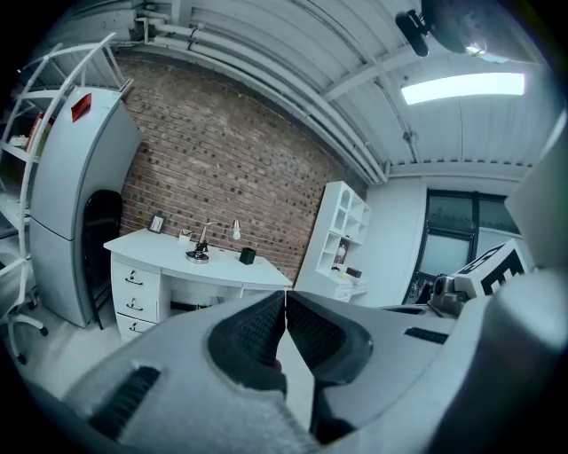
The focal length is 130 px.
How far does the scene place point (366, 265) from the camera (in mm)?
2047

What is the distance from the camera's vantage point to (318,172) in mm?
1745

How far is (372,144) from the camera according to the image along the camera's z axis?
182.6cm

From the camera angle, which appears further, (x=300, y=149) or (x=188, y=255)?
(x=300, y=149)

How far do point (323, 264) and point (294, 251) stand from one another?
42.1 cm

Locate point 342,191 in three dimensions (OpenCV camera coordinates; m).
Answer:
(0.720, -0.434, 1.573)

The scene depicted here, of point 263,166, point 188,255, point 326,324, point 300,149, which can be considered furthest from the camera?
point 300,149

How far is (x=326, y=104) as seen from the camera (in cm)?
111.1

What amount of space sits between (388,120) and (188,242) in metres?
2.757

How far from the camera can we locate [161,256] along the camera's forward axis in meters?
0.608

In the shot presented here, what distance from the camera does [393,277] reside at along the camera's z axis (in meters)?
1.656

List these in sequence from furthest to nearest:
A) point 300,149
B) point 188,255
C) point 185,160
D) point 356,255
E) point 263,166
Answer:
point 356,255
point 300,149
point 263,166
point 185,160
point 188,255

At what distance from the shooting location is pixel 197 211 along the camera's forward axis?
3.541 feet

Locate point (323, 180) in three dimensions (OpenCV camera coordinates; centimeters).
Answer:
(55.5, -65.8, 181.1)

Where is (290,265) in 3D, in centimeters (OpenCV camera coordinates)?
(8.1, 51.0, 170.7)

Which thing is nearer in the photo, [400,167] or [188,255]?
[188,255]

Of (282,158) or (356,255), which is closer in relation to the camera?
(282,158)

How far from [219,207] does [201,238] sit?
496 mm

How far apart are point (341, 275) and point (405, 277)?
1.072 metres

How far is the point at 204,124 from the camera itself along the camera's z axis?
0.970m

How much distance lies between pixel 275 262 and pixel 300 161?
1287 mm

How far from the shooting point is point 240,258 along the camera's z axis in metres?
1.049

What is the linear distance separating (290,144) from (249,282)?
60.12 inches
